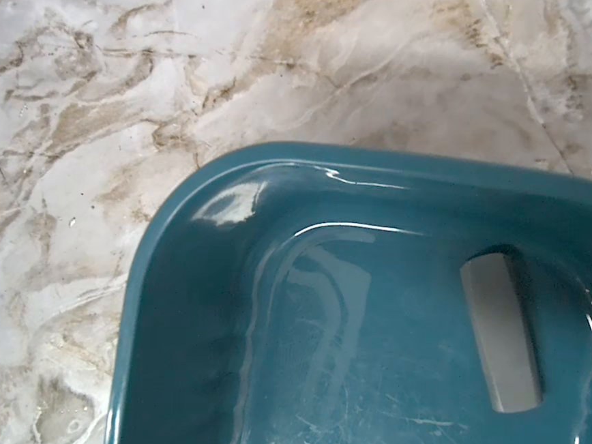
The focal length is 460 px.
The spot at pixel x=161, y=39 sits 222 mm from the camera.
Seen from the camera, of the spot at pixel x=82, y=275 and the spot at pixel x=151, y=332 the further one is the spot at pixel x=82, y=275.
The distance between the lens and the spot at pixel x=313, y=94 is 196 mm.
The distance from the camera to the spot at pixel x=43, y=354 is 238 mm.
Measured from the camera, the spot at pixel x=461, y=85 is 176 mm away.
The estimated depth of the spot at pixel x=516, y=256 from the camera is 160 mm.
